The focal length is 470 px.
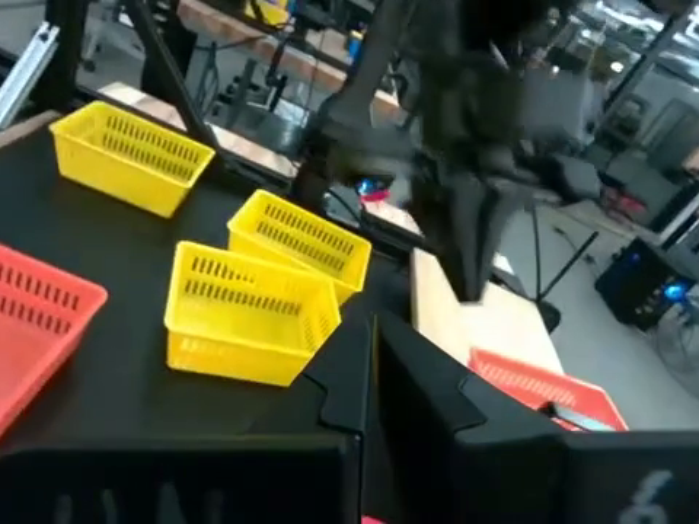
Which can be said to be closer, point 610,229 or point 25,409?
point 25,409

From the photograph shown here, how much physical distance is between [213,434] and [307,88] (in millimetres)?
1340

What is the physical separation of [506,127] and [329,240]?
0.335 meters

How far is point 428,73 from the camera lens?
292mm

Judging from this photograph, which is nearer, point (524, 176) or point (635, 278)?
point (524, 176)

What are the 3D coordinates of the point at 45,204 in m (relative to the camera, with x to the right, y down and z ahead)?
(-0.303, -0.057, 0.464)

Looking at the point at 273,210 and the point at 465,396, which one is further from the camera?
the point at 273,210

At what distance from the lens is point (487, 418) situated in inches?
2.52

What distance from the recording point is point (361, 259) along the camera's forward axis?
21.87 inches

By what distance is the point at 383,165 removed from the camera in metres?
0.274

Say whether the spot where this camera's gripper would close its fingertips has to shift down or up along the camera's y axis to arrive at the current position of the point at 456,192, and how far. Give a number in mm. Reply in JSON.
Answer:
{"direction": "up", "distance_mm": 59}

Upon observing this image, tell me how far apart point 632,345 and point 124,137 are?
10.338ft

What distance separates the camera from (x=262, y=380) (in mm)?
402

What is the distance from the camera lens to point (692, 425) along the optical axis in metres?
2.443

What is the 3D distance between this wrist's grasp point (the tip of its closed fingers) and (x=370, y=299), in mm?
478

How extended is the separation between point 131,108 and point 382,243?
41.3 cm

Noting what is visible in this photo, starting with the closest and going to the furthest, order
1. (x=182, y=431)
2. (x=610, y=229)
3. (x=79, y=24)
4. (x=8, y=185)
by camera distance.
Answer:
(x=182, y=431) → (x=8, y=185) → (x=79, y=24) → (x=610, y=229)

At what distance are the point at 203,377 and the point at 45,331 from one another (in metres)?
0.121

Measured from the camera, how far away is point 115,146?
57.9 centimetres

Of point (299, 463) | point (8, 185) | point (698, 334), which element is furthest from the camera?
point (698, 334)

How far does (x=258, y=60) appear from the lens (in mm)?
1500

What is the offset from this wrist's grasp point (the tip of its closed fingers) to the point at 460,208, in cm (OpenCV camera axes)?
(5.8, -5.0, 17.3)

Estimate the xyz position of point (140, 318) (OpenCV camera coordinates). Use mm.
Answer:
(-180, 48, 404)

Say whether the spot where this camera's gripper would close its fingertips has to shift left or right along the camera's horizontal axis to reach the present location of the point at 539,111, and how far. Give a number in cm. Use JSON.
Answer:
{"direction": "right", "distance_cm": 9.1}

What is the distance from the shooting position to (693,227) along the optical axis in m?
3.322

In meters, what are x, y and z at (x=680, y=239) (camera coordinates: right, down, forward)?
(2.287, -0.156, 3.347)

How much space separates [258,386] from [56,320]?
6.42 inches
